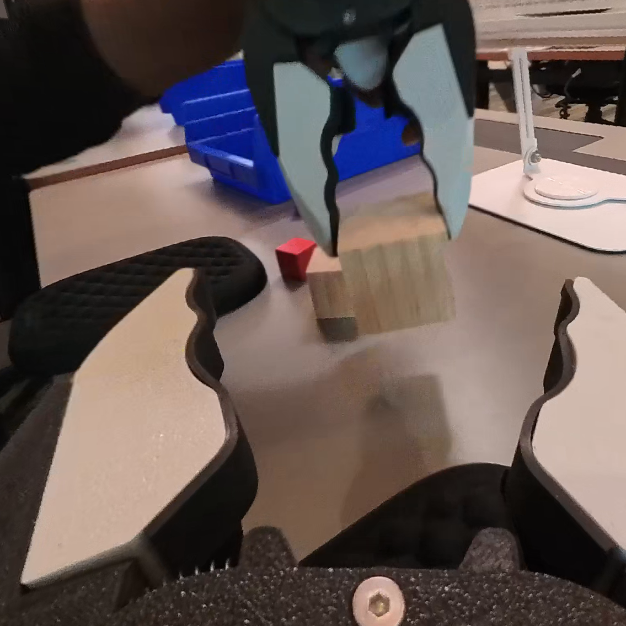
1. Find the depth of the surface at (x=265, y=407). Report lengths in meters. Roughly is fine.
0.26 meters
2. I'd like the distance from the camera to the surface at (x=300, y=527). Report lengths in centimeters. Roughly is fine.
20 centimeters
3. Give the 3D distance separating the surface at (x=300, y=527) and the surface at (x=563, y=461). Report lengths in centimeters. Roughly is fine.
15 centimeters
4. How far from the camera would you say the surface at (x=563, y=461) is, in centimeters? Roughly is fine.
7 centimeters
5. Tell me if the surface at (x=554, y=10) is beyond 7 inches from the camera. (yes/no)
yes
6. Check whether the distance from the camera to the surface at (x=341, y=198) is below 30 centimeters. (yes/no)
no
